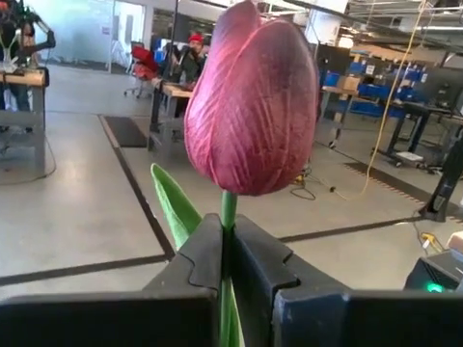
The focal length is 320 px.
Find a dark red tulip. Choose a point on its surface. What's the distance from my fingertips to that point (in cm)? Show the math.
Where the fingertips would meet: pixel (232, 227), depth ≈ 10.9 cm
Dark red tulip: pixel (250, 117), depth ≈ 8.2 cm
Ahead = object depth − fingertip depth = 8.2 − 10.9 = -2.7 cm
Right of the fingertips ≈ 0.2 cm
Down from the fingertips ≈ -3.3 cm
Straight-line distance = √(ahead² + right² + down²) = √((-2.7)² + 0.2² + (-3.3)²) = 4.3 cm
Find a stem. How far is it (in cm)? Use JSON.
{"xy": [229, 198], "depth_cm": 9.5}
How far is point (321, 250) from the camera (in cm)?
238.8
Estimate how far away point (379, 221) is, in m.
3.020
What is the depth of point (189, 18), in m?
4.945
